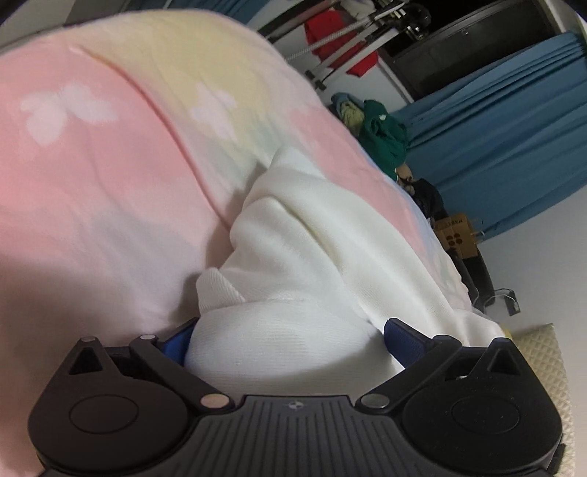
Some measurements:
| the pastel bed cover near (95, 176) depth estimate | 0.119 metres |
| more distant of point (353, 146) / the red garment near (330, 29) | the red garment near (330, 29) |
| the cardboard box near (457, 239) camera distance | 1.663 metres |
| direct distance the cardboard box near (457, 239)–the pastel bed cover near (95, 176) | 1.970 metres |
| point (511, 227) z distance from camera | 1.681 metres |
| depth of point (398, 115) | 1.521 metres |
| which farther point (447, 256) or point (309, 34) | point (309, 34) |
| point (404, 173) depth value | 1.543 metres |
